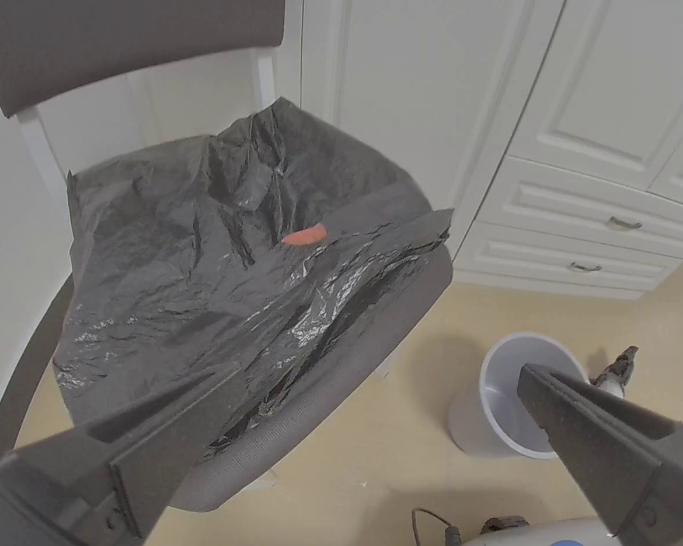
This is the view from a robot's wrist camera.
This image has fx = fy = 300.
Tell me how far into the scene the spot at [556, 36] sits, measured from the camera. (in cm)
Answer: 30.4 cm
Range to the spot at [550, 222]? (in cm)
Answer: 60.9 cm
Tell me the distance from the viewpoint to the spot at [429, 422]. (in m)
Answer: 0.636 m
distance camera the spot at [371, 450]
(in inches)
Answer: 23.7 in
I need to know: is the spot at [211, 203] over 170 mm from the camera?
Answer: yes
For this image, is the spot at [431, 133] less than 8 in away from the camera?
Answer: no
